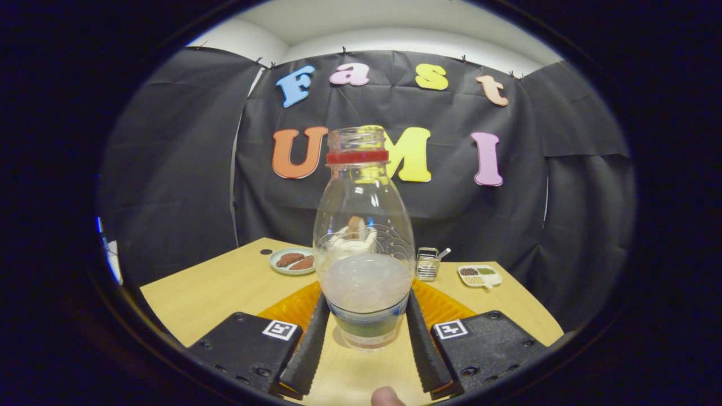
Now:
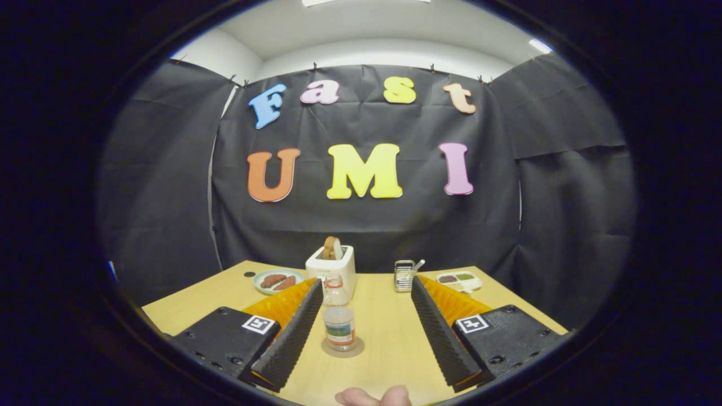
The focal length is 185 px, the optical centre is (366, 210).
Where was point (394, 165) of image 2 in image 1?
[424, 149]
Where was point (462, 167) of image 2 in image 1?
[493, 158]
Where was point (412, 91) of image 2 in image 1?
[444, 79]
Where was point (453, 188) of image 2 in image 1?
[482, 178]
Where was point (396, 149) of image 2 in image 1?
[427, 133]
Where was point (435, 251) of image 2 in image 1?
[460, 241]
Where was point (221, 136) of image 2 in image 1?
[247, 114]
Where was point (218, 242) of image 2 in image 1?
[237, 218]
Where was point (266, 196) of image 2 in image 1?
[290, 173]
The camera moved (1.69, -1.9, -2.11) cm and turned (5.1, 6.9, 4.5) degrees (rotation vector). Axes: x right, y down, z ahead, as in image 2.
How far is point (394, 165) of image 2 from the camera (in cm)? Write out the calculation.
In image 1: (424, 149)
Lens distortion: too large to triangulate
Depth by eye ≈ 84.2 cm
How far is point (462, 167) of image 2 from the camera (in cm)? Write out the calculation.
In image 1: (493, 158)
Lens distortion: too large to triangulate
Depth by eye ≈ 80.5 cm
